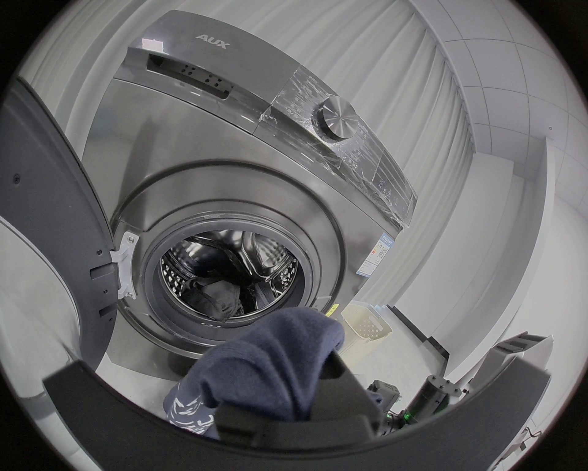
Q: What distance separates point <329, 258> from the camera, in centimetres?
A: about 29.8 cm
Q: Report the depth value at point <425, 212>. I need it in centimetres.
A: about 131.6 cm
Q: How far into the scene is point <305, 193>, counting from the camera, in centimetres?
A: about 22.1 cm
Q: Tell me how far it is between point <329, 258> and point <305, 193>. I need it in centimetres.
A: about 13.9 cm
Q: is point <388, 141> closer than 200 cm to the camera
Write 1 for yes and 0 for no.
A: 1
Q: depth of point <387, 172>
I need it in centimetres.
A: about 24.8 cm
